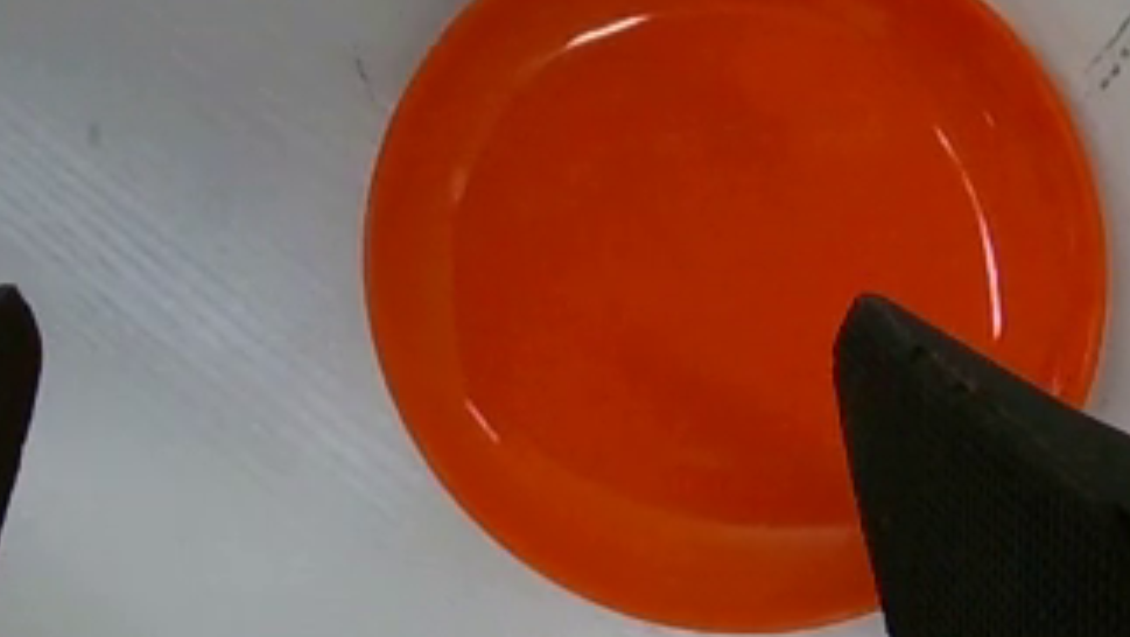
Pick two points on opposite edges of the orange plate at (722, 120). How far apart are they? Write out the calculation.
True size ≈ 15.1 cm
Edges: (467, 510), (977, 0)
Size in pixels = √((977 - 467)² + (510 - 0)²) = 721 px
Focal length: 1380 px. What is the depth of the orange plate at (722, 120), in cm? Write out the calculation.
Depth = focal length × true size / size in pixels = 1380 × 15.1 / 721 = 28.9 cm
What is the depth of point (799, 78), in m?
0.285
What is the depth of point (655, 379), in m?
0.297
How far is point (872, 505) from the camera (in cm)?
13.5
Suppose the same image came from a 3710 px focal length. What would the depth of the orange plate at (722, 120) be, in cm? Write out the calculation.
Depth = focal length × true size / size in pixels = 3710 × 15.1 / 721 = 77.7 cm
